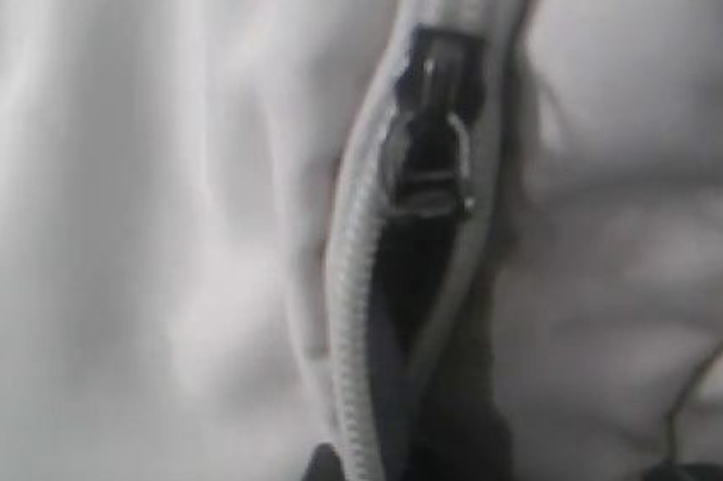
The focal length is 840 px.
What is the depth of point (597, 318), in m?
0.107
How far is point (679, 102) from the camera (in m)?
0.094
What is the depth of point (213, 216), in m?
0.147
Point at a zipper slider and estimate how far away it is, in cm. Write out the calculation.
Pixel: (439, 85)
Endpoints: (424, 217), (440, 29)
Size in the image = sqrt((440 - 424)^2 + (217 - 29)^2) = 189 px
Actual size ≈ 2.2 cm
Distance from the camera = focal length * actual size / size in the image = 840 * 2.2 / 189 = 9.8 cm
